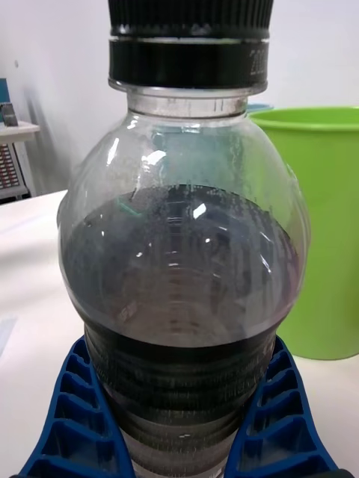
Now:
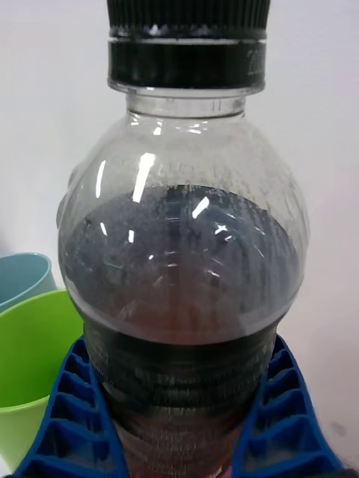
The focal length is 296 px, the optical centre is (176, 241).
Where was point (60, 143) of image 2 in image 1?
out of view
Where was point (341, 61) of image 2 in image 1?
out of view
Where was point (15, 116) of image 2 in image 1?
out of view
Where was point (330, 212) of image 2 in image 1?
out of view
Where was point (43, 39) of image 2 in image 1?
out of view
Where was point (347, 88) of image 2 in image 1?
out of view
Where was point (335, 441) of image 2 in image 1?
out of view
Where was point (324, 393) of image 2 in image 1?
out of view
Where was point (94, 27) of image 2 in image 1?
out of view
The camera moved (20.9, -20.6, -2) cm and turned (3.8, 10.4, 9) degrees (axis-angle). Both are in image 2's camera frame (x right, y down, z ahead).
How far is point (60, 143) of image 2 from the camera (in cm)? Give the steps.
Same point in image 1: out of view, so can't triangulate
Estimated depth: about 48.1 cm
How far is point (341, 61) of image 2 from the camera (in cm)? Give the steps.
Same point in image 1: out of view, so can't triangulate
Estimated depth: about 21.5 cm
